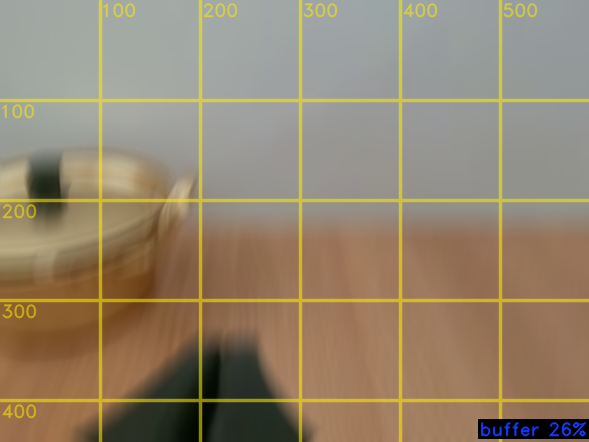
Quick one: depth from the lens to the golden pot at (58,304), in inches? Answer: About 12.7 in.
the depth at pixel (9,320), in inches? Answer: Somewhere near 12.8 in.
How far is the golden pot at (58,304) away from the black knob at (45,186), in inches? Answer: About 3.2 in apart.
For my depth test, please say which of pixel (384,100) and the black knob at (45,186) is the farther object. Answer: Pixel (384,100).
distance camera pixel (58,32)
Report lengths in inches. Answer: Estimated at 16.2 in.
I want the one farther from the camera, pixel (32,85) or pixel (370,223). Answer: Pixel (370,223) is the more distant one.
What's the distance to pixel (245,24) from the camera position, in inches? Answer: It's about 16.3 in away.
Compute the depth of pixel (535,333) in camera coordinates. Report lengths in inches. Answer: About 14.2 in from the camera.
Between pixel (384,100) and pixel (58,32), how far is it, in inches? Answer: Around 10.4 in, point to point.
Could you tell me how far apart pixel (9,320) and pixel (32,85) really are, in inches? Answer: It comes to 8.1 in.
